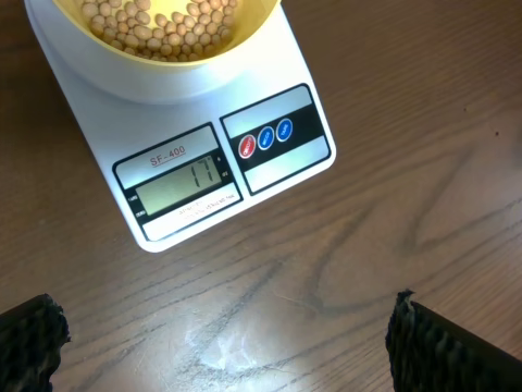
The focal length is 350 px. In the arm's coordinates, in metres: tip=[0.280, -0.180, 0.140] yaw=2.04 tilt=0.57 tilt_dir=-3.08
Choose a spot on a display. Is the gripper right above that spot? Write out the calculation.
Display: at (196, 178)
Spot straight below the gripper: (172, 259)
Error right in the image: about 0.012 m
Error up in the image: about 0.053 m
Image right, in the arm's axes = (cos(yaw), sin(yaw)) = (cos(2.04), sin(2.04)) = (-0.452, 0.892)
Image up, in the arm's axes = (-sin(yaw), cos(yaw)) = (-0.892, -0.452)
Move = error right * image right + error up * image up = 0.012 * (-0.452, 0.892) + 0.053 * (-0.892, -0.452) = (-0.053, -0.013) m
Target = tip + move = (0.280, -0.180) + (-0.053, -0.013) = (0.227, -0.193) m
Distance to move = sqrt((-0.053)^2 + (-0.013)^2) = 0.055 m
Lined up (within 0.02 m)? 0.055 >= 0.02, so no
